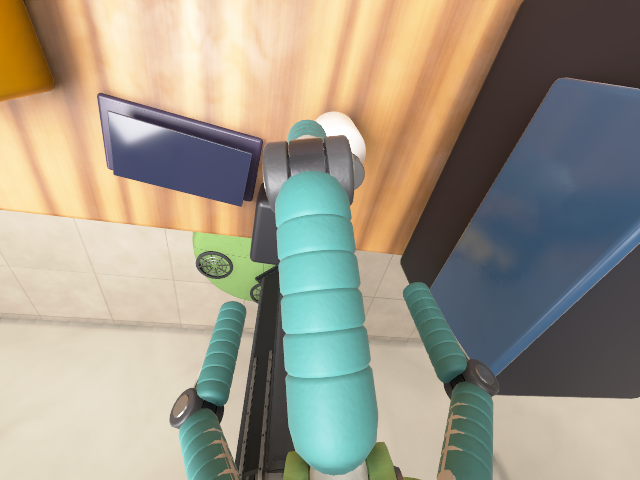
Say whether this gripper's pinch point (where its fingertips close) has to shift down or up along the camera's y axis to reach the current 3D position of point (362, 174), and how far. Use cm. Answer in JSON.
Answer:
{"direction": "up", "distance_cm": 6.1}

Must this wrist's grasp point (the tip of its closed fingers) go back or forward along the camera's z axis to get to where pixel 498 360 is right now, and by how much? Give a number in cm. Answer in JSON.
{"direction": "forward", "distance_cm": 6.0}

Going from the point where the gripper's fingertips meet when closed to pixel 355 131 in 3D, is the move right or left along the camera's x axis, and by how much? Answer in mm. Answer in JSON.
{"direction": "right", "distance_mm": 32}

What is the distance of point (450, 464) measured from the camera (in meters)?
0.079

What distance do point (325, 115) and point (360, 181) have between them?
103 millimetres

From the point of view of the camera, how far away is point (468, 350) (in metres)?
0.220

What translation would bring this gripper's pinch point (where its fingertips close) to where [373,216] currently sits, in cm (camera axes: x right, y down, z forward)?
(7.2, -4.1, 24.0)

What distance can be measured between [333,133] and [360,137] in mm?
26

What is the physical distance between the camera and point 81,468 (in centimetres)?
108.0

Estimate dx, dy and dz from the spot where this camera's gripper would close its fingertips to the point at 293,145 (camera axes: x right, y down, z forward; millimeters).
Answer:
(-5, -26, -83)

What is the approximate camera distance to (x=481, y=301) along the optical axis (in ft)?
0.698

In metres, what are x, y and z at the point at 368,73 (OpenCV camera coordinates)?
(0.048, -0.165, 0.273)

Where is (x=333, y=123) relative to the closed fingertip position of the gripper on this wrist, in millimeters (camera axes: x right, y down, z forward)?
(12, -115, 117)

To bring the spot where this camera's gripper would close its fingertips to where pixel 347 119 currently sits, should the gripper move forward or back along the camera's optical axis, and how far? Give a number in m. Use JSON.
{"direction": "forward", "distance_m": 0.138}

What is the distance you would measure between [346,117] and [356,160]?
0.301 ft

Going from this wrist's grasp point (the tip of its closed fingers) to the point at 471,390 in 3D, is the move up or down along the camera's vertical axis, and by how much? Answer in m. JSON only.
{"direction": "down", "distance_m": 0.046}

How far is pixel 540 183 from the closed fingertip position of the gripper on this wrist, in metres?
0.154

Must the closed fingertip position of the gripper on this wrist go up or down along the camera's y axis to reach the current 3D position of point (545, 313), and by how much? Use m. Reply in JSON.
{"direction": "down", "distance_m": 0.034}

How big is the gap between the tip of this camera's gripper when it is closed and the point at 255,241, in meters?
0.200

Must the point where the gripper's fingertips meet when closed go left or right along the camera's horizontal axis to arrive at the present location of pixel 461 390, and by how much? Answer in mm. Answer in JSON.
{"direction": "right", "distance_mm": 53}
